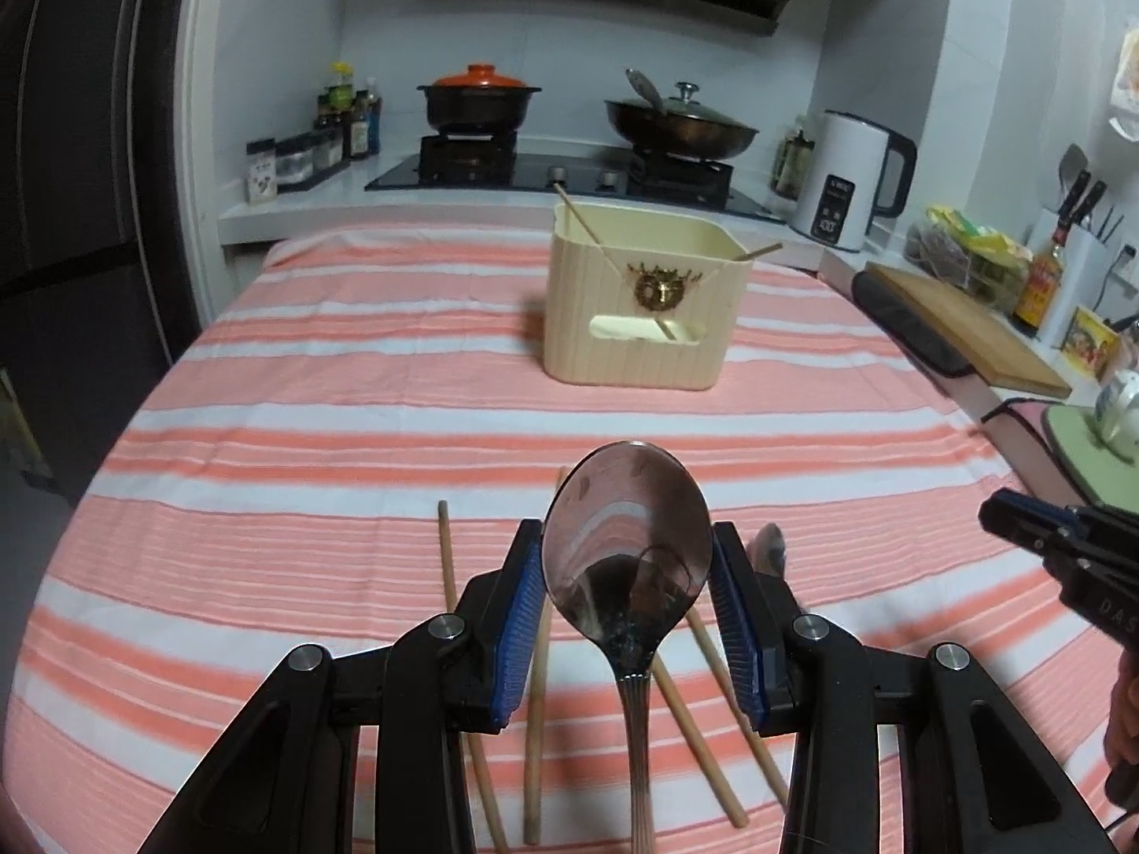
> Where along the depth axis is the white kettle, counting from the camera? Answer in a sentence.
The white kettle lies at roughly 72.1 cm from the camera.
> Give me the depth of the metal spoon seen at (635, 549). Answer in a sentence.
The distance from the camera to the metal spoon seen at (635, 549) is 11.4 cm.
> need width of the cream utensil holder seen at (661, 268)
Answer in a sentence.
Side to side, the width of the cream utensil holder seen at (661, 268) is about 15.4 cm.
